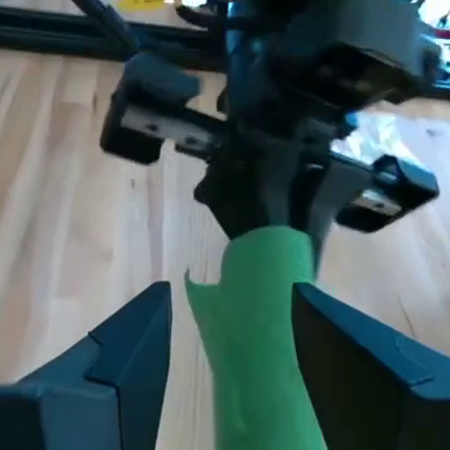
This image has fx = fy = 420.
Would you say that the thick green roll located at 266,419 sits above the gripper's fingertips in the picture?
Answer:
no
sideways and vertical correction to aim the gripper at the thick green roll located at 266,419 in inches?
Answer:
0.6 inches to the right and 2.4 inches down
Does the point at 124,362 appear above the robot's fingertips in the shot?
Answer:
no
